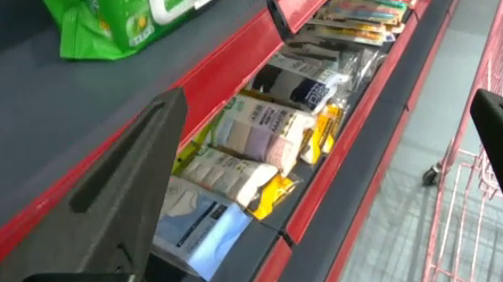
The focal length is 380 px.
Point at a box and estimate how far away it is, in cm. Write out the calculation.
Pixel: (204, 223)
Endpoints: (178, 266), (213, 193)
Size in the image = sqrt((213 - 178)^2 + (266 - 193)^2) = 81 px
Real size: about 12.5 cm
Distance = focal length * real size / size in the image = 380 * 12.5 / 81 = 58.6 cm
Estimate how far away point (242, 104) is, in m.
0.78
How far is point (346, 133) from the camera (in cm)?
81.0
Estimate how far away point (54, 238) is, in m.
0.07
